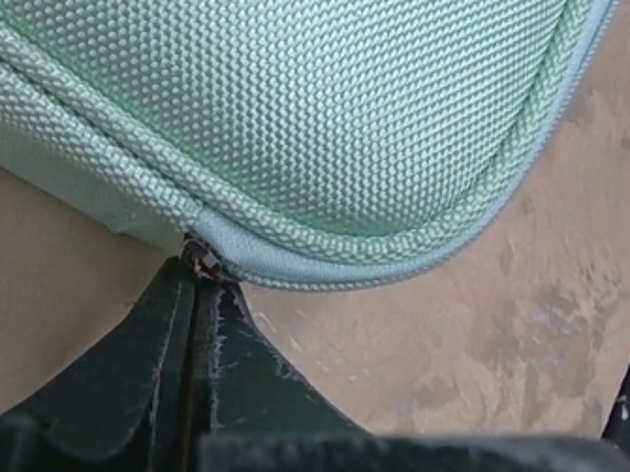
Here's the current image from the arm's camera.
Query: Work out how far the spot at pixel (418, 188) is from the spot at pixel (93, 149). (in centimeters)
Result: The vector from the spot at pixel (418, 188) to the spot at pixel (93, 149) has a length of 5.8 centimeters.
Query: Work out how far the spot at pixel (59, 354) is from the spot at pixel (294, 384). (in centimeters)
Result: The vector from the spot at pixel (59, 354) to the spot at pixel (294, 384) has a length of 10.9 centimeters.
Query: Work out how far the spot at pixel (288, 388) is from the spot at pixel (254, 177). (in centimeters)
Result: The vector from the spot at pixel (288, 388) to the spot at pixel (254, 177) has a length of 4.6 centimeters.
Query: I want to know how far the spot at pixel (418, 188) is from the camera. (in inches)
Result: The spot at pixel (418, 188) has a depth from the camera of 5.3 inches.
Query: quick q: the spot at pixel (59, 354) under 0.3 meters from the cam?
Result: Yes.
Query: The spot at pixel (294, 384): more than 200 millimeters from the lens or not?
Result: No.
